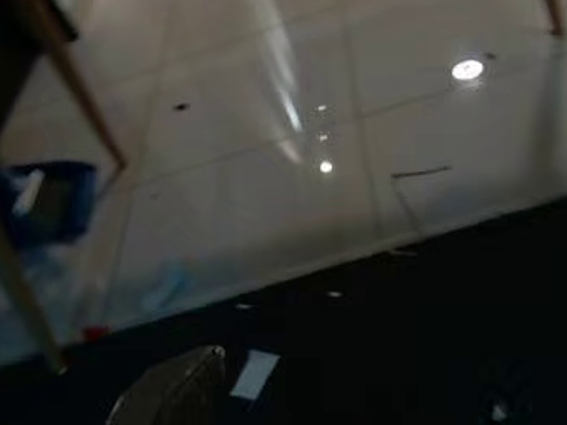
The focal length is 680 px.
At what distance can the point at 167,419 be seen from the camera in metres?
0.086

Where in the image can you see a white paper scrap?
[252,372]

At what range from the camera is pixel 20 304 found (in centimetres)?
115.8

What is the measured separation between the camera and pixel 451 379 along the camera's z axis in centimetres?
92.9

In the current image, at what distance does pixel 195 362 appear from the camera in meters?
0.107

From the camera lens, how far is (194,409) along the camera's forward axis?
9.5 centimetres

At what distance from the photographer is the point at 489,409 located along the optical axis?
0.872m

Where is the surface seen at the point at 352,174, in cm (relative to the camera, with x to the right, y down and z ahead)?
(13.9, -7.7, 136.1)

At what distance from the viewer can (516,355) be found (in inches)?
36.02

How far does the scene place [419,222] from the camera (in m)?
1.188
